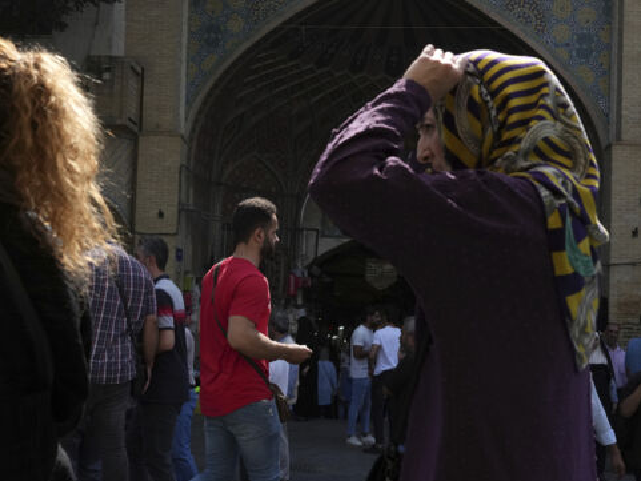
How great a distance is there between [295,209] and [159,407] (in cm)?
1731

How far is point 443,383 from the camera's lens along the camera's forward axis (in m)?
1.64

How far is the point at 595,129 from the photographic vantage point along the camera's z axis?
16.2 meters

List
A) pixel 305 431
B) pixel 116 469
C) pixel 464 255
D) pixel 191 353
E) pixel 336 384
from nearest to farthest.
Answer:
pixel 464 255
pixel 116 469
pixel 191 353
pixel 305 431
pixel 336 384

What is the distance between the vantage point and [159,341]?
18.8 ft

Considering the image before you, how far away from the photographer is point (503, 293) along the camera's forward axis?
5.32ft

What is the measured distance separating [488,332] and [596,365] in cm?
753

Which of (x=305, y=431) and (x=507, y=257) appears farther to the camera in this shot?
(x=305, y=431)

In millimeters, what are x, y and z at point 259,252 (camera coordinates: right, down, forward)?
(-278, 54, 4585)

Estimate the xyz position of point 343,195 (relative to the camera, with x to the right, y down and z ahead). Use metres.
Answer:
(0.04, -0.07, 1.65)

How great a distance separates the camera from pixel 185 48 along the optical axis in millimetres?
16111

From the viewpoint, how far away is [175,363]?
19.2ft

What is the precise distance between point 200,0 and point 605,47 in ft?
20.9

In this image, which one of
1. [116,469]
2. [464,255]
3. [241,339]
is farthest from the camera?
[116,469]

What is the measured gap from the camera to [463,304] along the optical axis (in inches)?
64.1

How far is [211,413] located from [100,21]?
1189cm

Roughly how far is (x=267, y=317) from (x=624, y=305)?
1153cm

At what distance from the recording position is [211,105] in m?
17.0

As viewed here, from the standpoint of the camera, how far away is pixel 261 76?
19276 millimetres

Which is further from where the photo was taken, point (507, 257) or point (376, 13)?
point (376, 13)

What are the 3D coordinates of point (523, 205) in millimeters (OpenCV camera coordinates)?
(320, -55, 1631)

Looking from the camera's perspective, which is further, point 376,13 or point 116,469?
point 376,13

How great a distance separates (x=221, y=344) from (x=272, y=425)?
0.42m
